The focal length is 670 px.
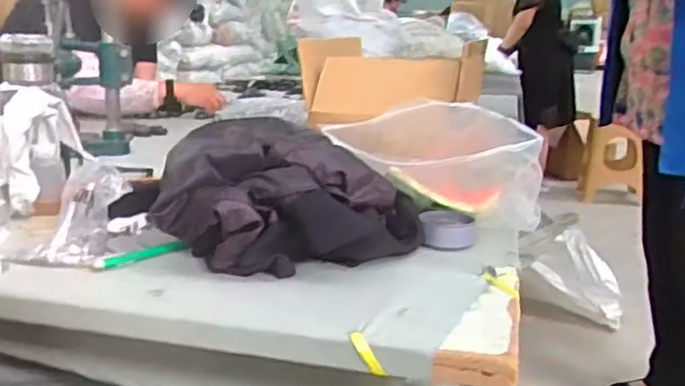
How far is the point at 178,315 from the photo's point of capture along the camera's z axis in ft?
1.90

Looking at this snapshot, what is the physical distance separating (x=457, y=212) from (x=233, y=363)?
306 millimetres

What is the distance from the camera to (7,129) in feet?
2.62

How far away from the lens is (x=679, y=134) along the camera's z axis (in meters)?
1.20

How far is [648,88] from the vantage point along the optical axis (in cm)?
128.5

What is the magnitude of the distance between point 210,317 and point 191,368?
18.0cm

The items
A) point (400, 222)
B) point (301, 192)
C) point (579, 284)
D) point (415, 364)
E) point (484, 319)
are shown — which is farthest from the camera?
point (579, 284)

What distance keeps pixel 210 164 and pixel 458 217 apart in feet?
0.97

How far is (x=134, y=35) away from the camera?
1.80m

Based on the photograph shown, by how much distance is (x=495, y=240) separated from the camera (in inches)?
30.99

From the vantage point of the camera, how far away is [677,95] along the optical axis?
1175 mm

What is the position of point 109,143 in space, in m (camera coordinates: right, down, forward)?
(-0.438, -0.093, 1.254)

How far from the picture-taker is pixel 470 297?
0.63 m

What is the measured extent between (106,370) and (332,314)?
0.31 metres

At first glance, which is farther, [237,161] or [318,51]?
[318,51]

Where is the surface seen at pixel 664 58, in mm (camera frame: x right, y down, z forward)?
(586, -244, 1212)

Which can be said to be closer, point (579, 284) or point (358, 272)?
point (358, 272)

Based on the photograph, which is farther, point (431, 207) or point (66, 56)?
point (66, 56)

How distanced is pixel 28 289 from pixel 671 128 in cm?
108.7

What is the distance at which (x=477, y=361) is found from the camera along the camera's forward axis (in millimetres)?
514

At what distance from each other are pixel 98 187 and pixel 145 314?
21.7cm

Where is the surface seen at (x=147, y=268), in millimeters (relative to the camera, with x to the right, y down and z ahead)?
(-199, 77, 683)

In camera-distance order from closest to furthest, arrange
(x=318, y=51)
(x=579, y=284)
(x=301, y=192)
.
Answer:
(x=301, y=192), (x=318, y=51), (x=579, y=284)
